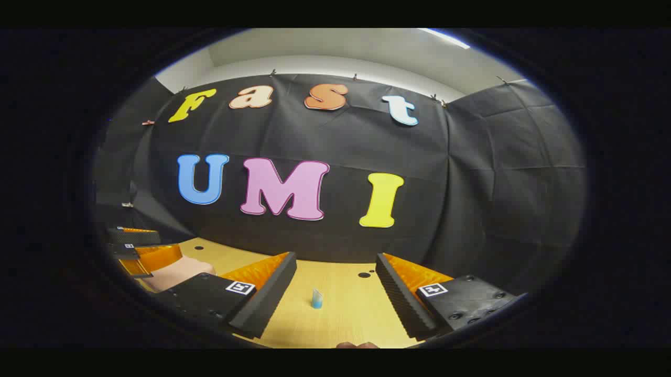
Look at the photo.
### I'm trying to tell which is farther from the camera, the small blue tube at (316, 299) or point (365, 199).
Point (365, 199).

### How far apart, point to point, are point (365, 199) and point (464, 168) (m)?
0.626 m.

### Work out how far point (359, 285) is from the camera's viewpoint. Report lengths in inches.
23.0 in.

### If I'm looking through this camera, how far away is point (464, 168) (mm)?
628 mm.

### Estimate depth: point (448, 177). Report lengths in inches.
27.4 in.

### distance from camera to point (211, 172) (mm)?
584 mm.

